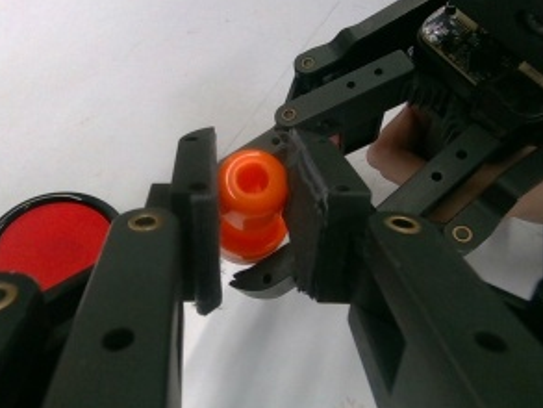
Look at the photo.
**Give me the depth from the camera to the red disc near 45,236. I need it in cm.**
17.9

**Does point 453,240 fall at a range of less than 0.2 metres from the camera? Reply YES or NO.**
YES

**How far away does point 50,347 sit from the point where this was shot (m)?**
0.060

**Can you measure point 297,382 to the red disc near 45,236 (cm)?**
13.4

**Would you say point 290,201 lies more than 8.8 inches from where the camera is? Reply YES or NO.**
NO

